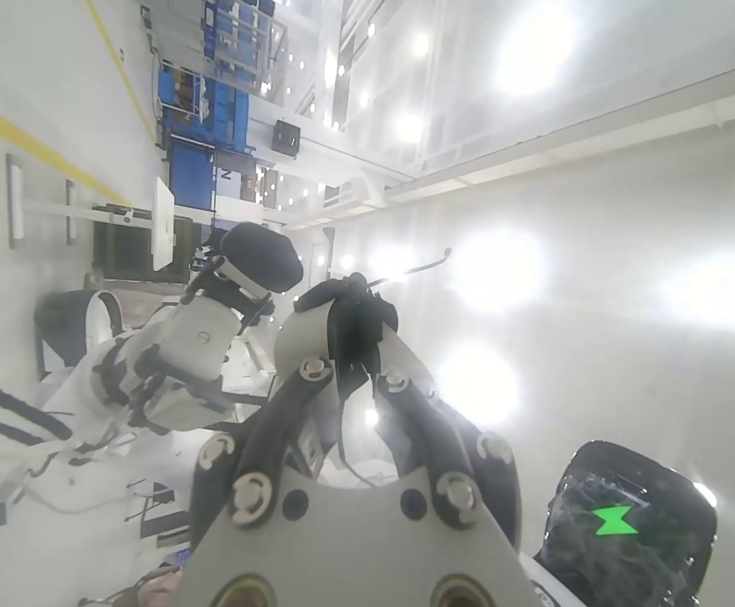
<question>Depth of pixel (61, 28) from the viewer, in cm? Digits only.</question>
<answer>190.0</answer>
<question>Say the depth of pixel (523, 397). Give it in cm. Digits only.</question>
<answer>369.4</answer>
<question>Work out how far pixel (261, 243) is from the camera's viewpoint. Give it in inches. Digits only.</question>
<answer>7.2</answer>
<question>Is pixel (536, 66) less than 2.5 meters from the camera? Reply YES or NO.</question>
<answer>NO</answer>
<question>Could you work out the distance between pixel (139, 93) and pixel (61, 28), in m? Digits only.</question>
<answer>2.143</answer>
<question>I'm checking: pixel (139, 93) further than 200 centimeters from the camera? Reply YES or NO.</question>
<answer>YES</answer>
